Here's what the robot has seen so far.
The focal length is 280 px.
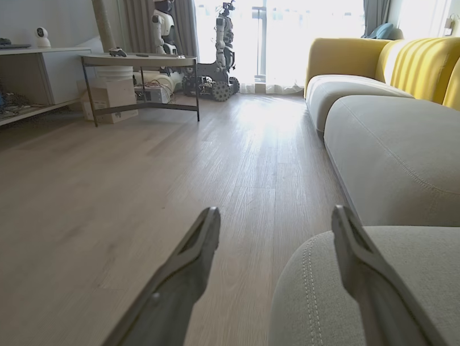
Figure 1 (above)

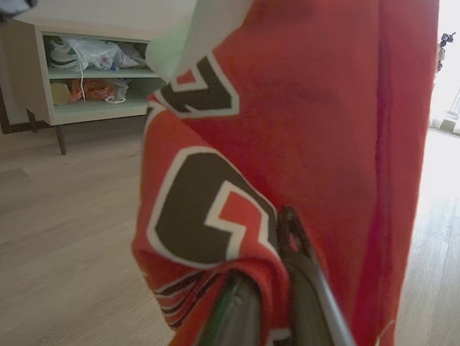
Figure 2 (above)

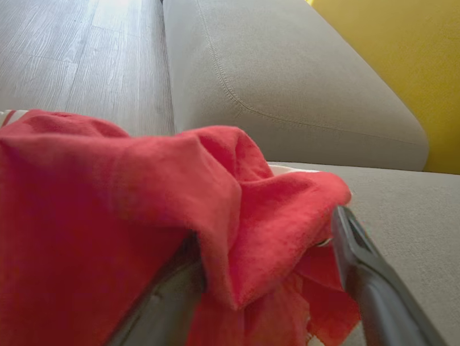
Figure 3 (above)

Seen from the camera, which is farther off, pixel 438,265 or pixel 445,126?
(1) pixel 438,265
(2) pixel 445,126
2
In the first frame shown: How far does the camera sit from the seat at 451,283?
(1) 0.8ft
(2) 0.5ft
1
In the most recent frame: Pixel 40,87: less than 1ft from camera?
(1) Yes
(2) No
2
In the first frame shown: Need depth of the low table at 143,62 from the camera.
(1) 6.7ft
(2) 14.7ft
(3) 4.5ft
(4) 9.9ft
1
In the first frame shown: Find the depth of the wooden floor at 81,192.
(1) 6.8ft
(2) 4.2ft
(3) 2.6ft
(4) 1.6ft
2
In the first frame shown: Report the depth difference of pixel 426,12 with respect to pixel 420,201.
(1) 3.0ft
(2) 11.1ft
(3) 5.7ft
3
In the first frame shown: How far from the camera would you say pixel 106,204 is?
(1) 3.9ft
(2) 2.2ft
1
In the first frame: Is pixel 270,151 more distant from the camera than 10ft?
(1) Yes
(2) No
2
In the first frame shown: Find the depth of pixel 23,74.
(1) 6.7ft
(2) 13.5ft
1
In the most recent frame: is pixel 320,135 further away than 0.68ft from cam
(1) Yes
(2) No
1
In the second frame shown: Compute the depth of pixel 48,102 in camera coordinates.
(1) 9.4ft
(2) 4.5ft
2
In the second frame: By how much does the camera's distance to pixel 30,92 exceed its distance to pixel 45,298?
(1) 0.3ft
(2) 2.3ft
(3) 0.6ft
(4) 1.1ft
2
